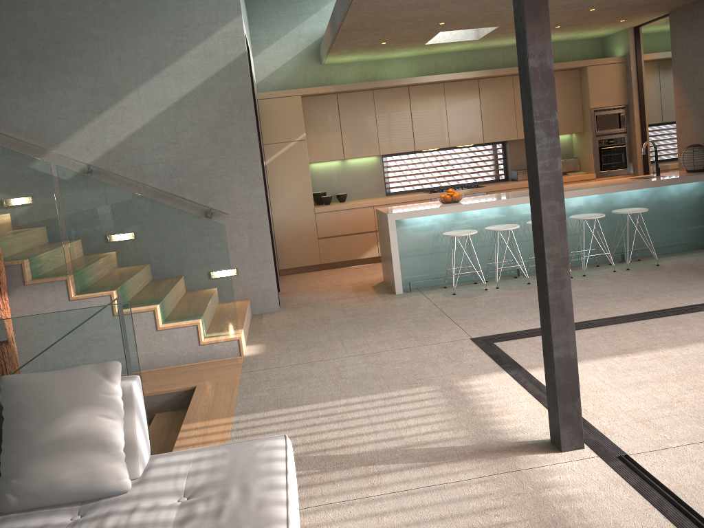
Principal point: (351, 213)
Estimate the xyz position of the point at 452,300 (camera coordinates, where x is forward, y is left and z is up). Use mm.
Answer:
(6158, -1021, -890)

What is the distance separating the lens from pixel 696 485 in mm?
2639

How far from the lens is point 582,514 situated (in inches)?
98.3

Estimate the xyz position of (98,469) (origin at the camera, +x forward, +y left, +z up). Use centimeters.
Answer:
(227, 95, -96)

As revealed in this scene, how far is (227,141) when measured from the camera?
6.34 meters

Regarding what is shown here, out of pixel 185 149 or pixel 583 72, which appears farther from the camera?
pixel 583 72

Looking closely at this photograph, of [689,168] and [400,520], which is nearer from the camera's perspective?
[400,520]

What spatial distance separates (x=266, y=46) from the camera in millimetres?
8906

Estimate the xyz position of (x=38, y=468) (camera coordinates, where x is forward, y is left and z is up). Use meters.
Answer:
(2.24, 1.16, -0.94)

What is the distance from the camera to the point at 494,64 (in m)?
9.33

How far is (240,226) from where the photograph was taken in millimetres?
6430

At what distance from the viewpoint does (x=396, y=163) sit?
9.43 m

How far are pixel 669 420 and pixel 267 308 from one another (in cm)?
420

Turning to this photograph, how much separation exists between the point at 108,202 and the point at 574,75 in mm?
7009

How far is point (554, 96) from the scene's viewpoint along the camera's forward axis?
285cm

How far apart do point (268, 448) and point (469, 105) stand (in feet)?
23.6

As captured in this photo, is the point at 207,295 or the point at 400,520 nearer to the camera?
the point at 400,520

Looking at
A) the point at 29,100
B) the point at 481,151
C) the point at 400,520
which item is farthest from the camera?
the point at 481,151

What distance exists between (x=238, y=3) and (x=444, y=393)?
4.44 meters

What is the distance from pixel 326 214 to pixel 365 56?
2311 millimetres

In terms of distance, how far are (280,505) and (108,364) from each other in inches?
34.6

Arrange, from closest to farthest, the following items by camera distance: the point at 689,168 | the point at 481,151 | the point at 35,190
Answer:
the point at 35,190 < the point at 689,168 < the point at 481,151

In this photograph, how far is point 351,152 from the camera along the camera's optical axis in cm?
878
